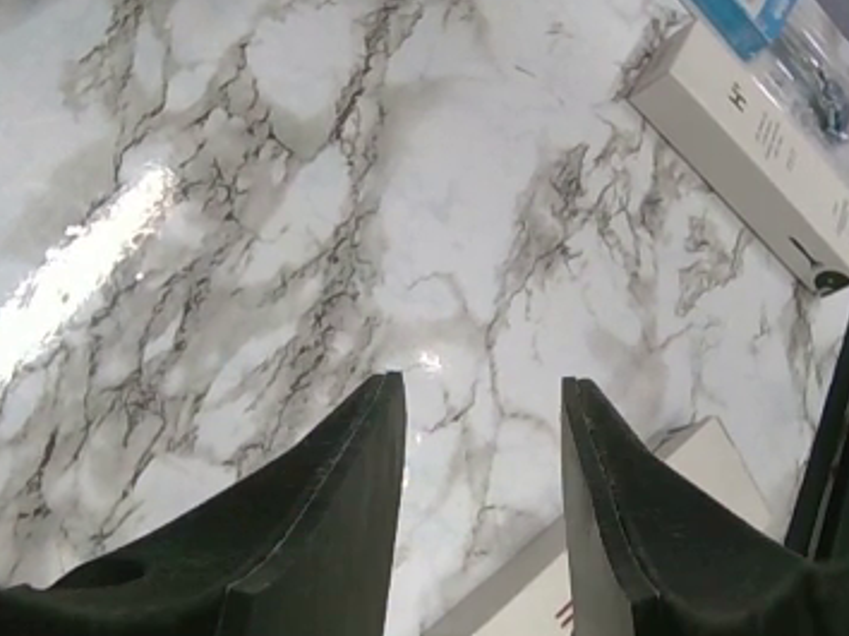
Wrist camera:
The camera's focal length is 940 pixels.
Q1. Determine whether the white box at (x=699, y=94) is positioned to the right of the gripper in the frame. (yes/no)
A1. yes

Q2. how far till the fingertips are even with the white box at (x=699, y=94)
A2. around 12.5 in

